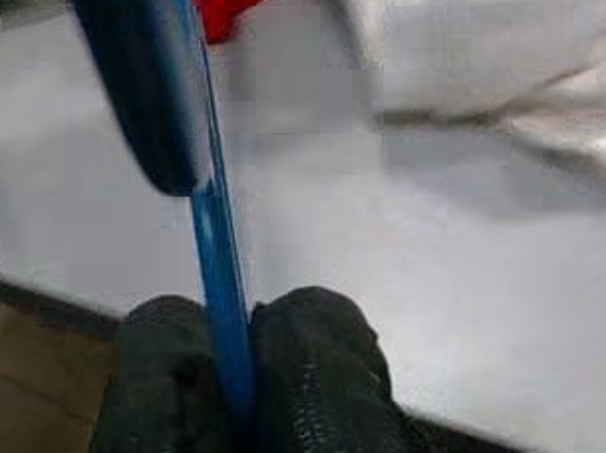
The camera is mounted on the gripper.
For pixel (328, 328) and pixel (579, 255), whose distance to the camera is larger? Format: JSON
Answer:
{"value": "pixel (579, 255)"}
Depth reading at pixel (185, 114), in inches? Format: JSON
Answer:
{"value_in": 2.3}
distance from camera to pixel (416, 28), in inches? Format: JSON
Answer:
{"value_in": 8.5}
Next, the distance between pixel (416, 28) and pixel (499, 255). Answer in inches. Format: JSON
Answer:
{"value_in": 2.6}
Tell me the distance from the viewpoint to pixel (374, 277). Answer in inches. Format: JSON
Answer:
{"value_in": 7.5}
